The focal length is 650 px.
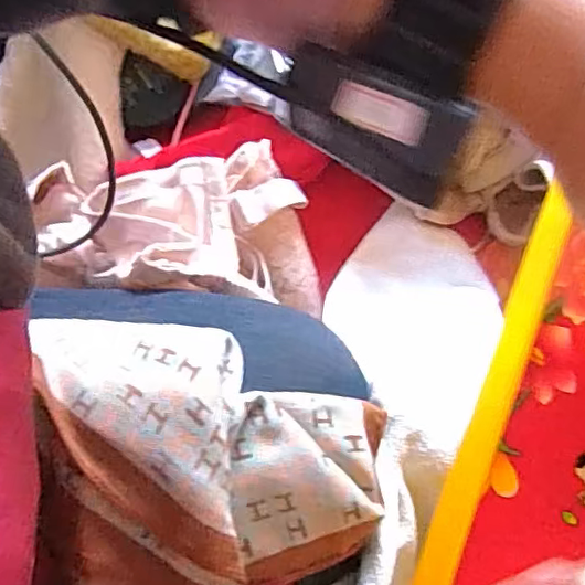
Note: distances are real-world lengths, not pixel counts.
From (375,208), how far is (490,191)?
9.4 centimetres

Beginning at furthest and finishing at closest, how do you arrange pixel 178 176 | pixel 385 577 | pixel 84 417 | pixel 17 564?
pixel 178 176, pixel 385 577, pixel 84 417, pixel 17 564

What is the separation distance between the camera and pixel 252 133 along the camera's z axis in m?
0.53

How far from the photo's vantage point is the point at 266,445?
350 mm

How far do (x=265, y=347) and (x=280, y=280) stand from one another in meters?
0.13

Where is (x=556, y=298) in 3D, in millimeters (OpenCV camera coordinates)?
(172, 4, 403)

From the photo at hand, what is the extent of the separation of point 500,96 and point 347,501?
232 millimetres

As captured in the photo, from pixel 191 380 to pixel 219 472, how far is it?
0.159ft

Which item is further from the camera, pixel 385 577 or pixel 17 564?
pixel 385 577

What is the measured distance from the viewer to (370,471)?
1.190 ft

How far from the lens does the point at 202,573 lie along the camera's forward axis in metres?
0.32

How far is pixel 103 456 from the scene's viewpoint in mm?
319

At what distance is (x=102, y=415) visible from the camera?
32.4 centimetres

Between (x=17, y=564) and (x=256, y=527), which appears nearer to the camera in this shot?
(x=17, y=564)

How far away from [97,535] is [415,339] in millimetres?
270

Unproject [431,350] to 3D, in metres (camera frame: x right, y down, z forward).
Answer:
(0.107, 0.044, 0.487)

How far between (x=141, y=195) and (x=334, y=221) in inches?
5.90

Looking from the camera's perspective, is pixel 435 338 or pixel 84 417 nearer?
pixel 84 417

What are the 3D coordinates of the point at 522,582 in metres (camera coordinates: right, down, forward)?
(0.074, 0.093, 0.199)

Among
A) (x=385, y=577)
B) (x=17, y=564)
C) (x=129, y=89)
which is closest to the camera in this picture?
(x=17, y=564)

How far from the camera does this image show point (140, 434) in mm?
320

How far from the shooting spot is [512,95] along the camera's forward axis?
0.679ft

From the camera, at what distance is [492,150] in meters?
0.48
